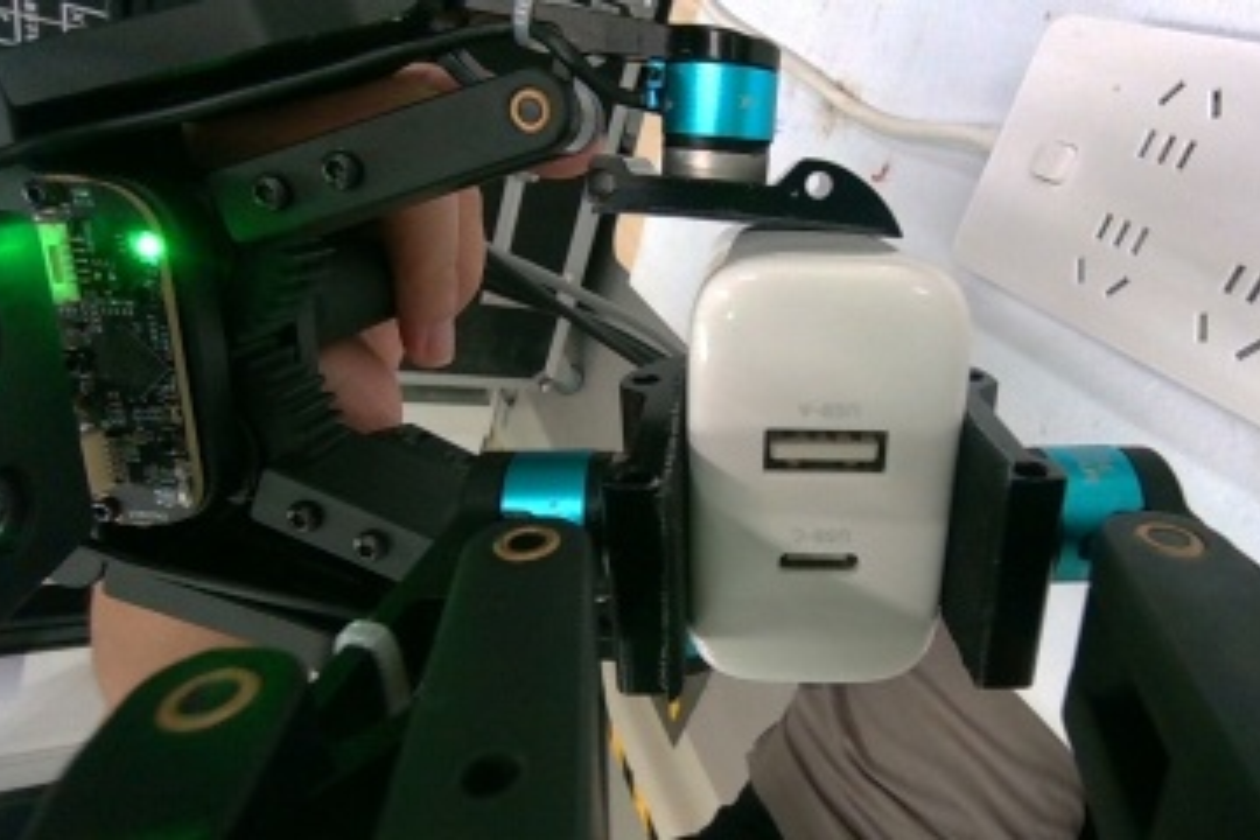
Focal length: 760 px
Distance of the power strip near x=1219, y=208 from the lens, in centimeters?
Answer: 20.4 centimeters
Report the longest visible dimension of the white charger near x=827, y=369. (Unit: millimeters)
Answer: 57 millimeters
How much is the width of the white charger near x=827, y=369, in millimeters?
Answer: 33 millimeters
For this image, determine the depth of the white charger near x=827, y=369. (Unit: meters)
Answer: 0.089 meters
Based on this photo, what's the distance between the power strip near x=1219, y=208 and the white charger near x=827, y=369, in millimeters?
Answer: 175 millimeters
